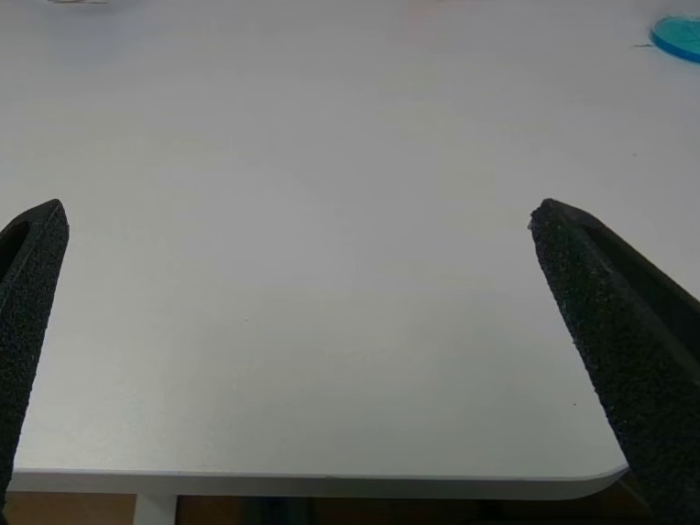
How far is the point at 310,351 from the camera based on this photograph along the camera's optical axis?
251 millimetres

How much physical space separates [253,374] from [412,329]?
0.072m

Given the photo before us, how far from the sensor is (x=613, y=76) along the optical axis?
44.3 centimetres

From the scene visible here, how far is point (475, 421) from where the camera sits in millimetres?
238

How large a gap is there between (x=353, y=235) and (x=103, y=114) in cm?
18.6

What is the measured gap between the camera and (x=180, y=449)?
0.214 meters

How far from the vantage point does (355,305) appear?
0.270 meters

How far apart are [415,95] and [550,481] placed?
0.259 meters

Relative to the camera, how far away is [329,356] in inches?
9.84

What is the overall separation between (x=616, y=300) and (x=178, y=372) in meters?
0.179

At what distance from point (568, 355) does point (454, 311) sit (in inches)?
1.89

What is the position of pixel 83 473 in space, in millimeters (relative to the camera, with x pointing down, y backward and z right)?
(76, -204, -96)

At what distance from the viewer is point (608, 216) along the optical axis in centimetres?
33.1

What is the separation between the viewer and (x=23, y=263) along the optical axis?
91 mm

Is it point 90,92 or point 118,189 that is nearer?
point 118,189

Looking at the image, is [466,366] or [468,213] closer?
[466,366]

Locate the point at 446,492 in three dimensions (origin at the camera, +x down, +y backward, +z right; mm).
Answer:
(83, -225, 33)

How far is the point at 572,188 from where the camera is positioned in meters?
0.346

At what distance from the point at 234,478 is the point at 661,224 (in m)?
0.252

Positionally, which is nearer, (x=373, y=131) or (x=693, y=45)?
(x=373, y=131)

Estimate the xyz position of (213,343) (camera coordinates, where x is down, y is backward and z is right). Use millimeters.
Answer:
(34, -248, -58)

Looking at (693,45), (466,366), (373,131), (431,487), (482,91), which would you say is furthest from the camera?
(693,45)

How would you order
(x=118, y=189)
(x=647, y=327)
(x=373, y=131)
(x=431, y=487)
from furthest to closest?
1. (x=373, y=131)
2. (x=118, y=189)
3. (x=431, y=487)
4. (x=647, y=327)
